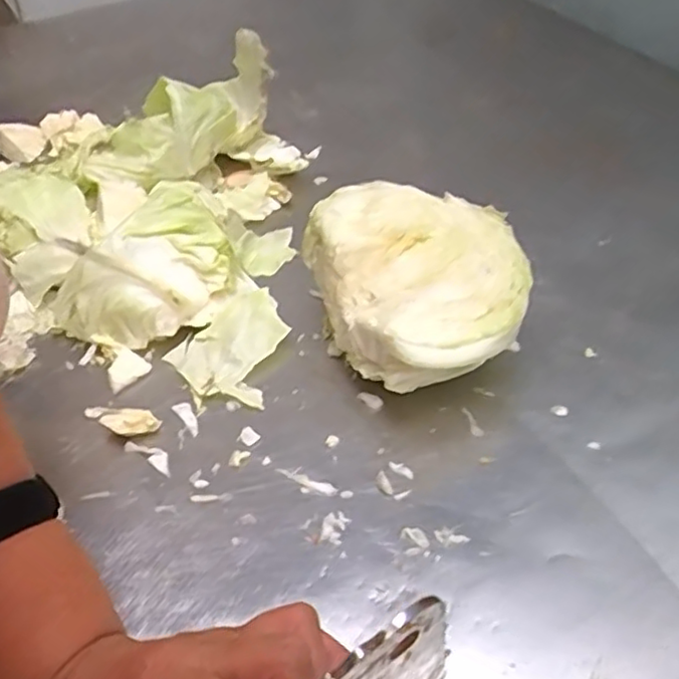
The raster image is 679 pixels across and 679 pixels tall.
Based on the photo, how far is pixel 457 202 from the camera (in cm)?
47.5

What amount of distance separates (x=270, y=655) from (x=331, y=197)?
0.307 m

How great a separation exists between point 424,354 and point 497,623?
147 mm

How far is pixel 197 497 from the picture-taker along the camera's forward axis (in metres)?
0.405

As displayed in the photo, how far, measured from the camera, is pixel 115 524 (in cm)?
39.2

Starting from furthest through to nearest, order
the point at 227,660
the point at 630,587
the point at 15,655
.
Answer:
the point at 630,587 → the point at 15,655 → the point at 227,660

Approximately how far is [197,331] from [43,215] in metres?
0.161

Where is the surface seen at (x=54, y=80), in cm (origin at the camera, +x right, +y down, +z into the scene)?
(-36.9, -33.5, 88.7)

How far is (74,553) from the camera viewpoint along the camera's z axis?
317 mm

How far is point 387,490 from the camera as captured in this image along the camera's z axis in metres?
0.410

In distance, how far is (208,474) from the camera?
1.370 feet

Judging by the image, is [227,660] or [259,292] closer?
[227,660]

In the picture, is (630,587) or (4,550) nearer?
(4,550)

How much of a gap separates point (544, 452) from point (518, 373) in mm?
70

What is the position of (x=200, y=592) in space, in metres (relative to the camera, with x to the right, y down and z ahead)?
(-0.075, 0.136, 0.369)

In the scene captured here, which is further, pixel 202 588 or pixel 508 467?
pixel 508 467

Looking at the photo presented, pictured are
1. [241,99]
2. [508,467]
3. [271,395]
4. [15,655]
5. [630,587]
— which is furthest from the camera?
[241,99]

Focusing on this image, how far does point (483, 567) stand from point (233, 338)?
8.82 inches

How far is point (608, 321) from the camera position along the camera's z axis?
526 millimetres

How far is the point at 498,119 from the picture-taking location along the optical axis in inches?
32.21

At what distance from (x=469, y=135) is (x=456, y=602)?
2.194 feet

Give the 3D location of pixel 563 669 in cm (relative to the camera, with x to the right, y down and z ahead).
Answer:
(10.9, 16.0, 33.2)

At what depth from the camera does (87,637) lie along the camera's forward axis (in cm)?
29.8
